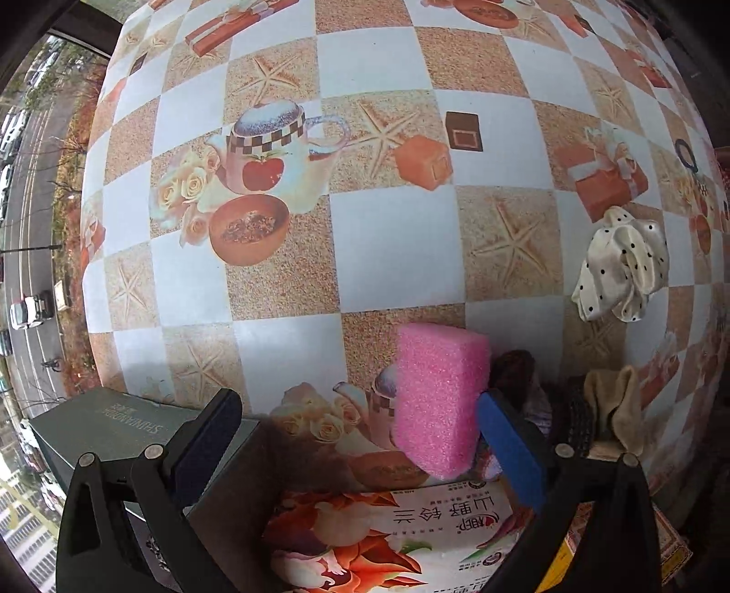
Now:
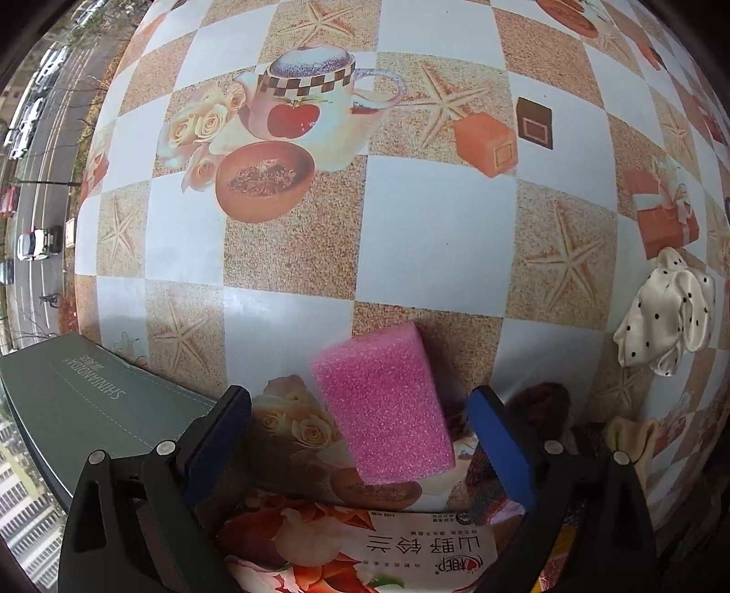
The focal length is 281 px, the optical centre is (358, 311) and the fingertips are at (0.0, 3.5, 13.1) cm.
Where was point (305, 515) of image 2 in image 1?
[335, 504]
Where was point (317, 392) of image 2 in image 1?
[325, 393]
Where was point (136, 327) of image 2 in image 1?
[159, 370]
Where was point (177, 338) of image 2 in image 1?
[199, 372]
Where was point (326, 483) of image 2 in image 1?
[348, 472]
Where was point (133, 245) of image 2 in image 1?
[145, 299]
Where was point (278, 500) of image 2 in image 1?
[309, 497]
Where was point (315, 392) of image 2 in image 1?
[324, 394]
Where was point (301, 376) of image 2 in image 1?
[310, 382]
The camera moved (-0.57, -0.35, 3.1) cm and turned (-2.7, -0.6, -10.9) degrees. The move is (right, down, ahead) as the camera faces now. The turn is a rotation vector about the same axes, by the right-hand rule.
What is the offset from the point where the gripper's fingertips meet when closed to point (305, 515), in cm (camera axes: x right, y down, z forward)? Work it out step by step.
Same point in image 1: (335, 504)
Lens distortion: too large to triangulate
Depth by eye ≈ 13.7 cm
Right of the camera ≈ -3.3 cm
Down from the camera ≈ 12.5 cm
Offset = (right, down, depth) - fingertips = (-3.3, 12.5, 13.7) - (0.0, 3.5, 13.1) = (-3.3, 9.0, 0.6) cm
Would the fingertips close on that exact spot? no
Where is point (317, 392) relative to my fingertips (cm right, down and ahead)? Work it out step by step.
Same point in image 1: (325, 393)
Lens distortion: small
With the camera's turn undone = (325, 393) rotated by (2.7, 0.6, 10.9) degrees = (315, 371)
Parallax in y = 371 - 392 = -21 px
Pixels from centre = 371 - 311 = 60 px
Depth = (focal length * move down - pixels from centre * move ahead) / parallax = (281 * (-0.35) - 60 * 3.1) / (-21) = (-98.35 - 186) / (-21) = -284.35 / (-21) = 13.5 cm
Right of the camera = (x - centre x) * depth / focal length = (317 - 358) * 13.5 / 281 = -2.0 cm
Down from the camera = (y - centre y) * depth / focal length = (392 - 311) * 13.5 / 281 = 3.9 cm
Offset = (right, down, depth) - fingertips = (-2.0, 3.9, 13.5) - (0.0, 3.5, 13.1) = (-2.0, 0.4, 0.4) cm
Would the fingertips close on that exact spot? maybe
